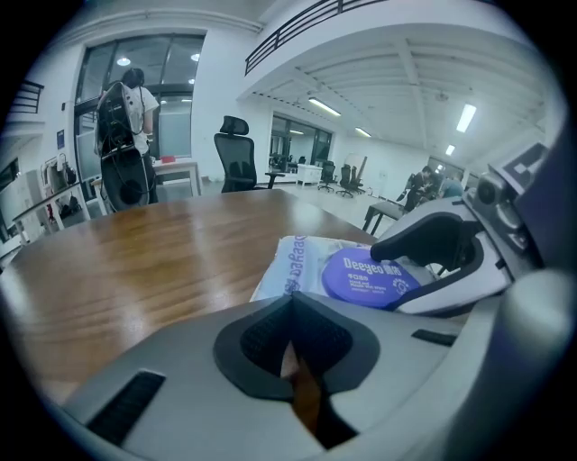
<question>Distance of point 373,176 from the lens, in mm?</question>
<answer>5349 mm, roughly.</answer>
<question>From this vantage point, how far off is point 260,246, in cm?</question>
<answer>Roughly 18.4 cm from the viewpoint.</answer>
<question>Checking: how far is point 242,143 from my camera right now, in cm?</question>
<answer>Point 242,143 sits about 125.4 cm away.</answer>
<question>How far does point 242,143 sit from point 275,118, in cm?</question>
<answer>I'd say 374.6 cm.</answer>
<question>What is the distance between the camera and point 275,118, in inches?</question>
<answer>Estimated at 148.6 in.</answer>
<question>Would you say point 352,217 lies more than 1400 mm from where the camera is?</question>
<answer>Yes.</answer>
